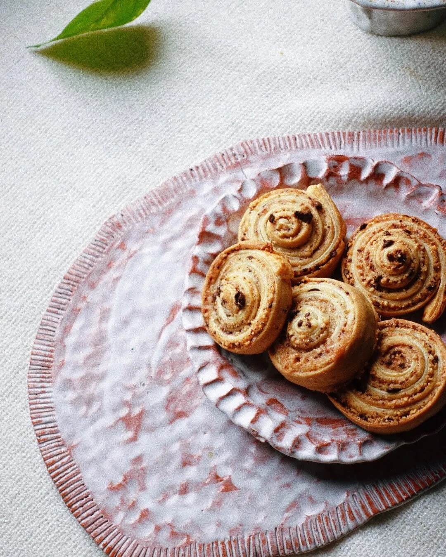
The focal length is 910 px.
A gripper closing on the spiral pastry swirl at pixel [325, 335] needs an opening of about 6.0cm.
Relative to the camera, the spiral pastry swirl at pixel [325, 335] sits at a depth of 49.0cm.
